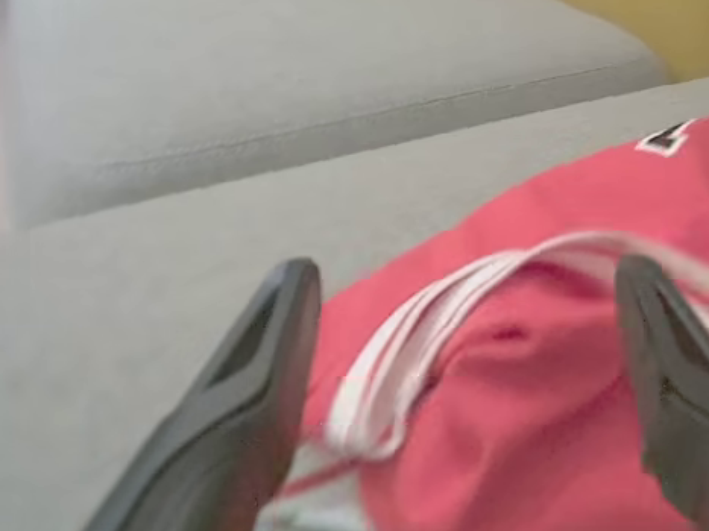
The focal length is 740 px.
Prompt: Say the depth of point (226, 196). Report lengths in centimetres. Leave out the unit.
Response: 36.2

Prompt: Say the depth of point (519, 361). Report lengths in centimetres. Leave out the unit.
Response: 13.7

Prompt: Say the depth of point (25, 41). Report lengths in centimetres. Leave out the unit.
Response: 81.1

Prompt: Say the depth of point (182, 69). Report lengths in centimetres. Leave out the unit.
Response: 60.2

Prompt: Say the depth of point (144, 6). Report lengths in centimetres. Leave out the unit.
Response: 76.0

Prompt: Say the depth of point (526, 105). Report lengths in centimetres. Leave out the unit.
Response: 60.6

